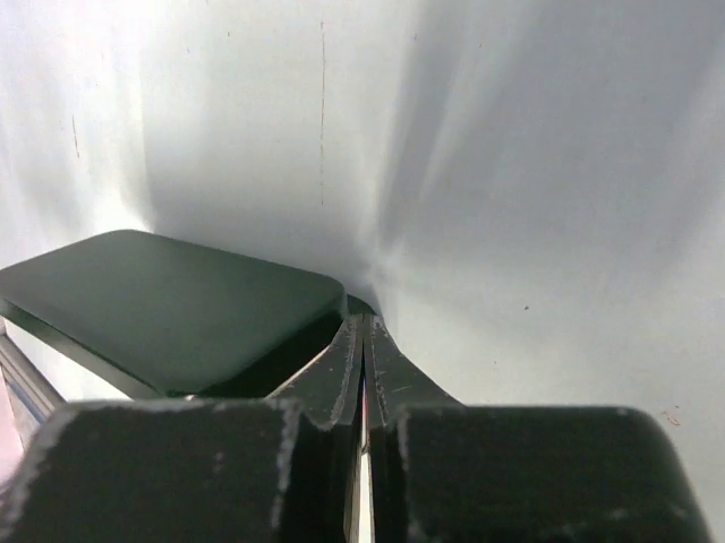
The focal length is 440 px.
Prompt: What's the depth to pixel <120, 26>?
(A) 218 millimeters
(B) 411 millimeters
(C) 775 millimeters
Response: (A)

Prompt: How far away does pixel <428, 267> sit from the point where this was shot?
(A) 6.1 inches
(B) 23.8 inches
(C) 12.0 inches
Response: (A)

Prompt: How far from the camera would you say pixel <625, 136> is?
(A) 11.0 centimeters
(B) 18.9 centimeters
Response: (A)

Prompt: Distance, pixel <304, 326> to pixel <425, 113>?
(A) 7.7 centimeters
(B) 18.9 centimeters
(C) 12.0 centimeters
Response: (A)

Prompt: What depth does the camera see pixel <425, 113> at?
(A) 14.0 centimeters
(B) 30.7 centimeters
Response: (A)

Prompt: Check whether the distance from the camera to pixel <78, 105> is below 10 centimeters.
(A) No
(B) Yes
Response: (A)

